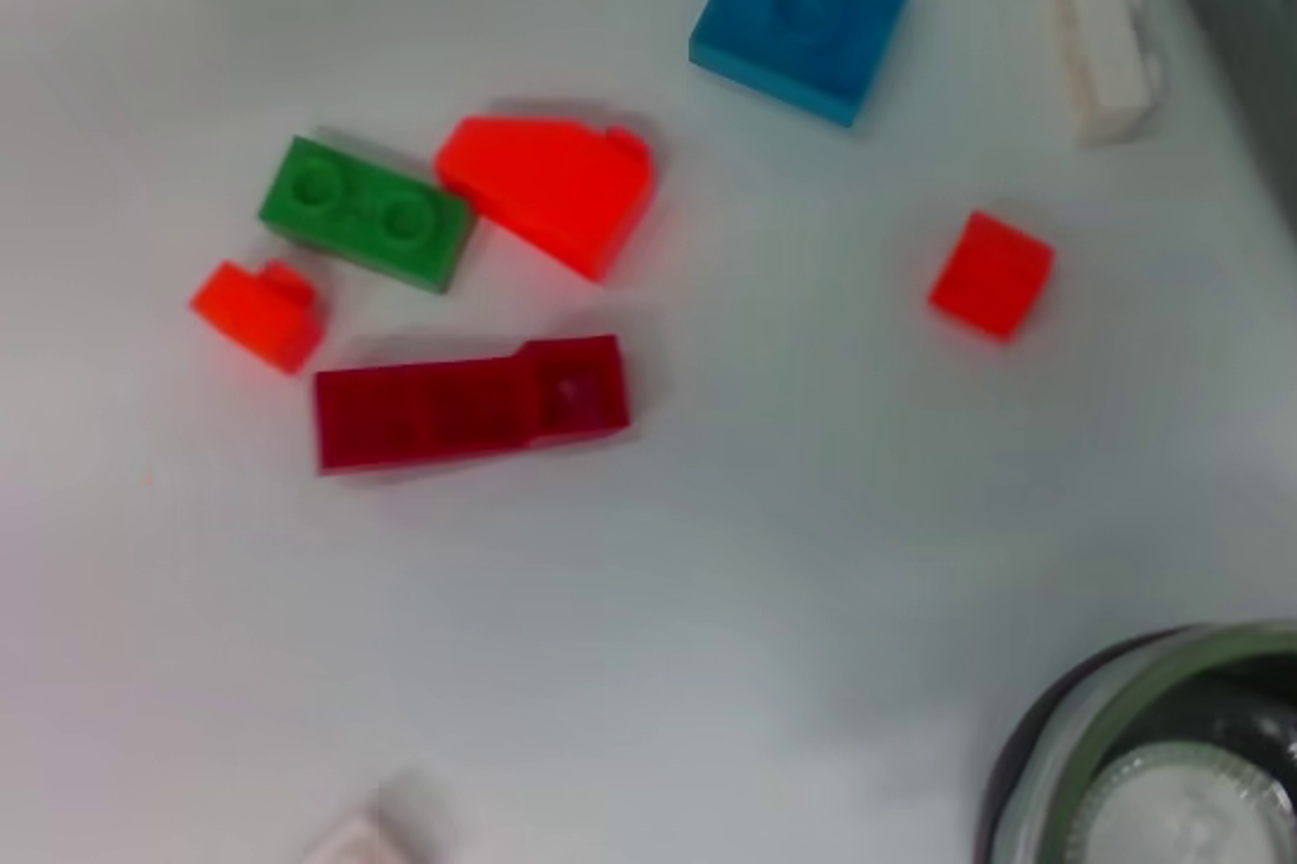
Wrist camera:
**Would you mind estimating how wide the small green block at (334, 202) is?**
about 1.6 cm

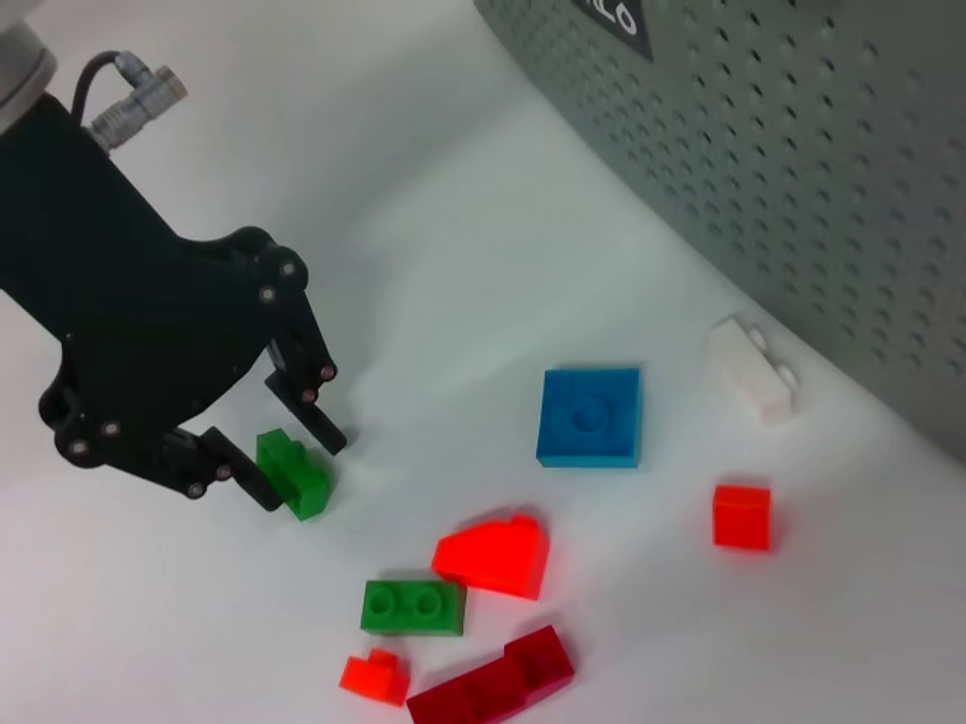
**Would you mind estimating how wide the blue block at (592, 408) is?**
about 3.3 cm

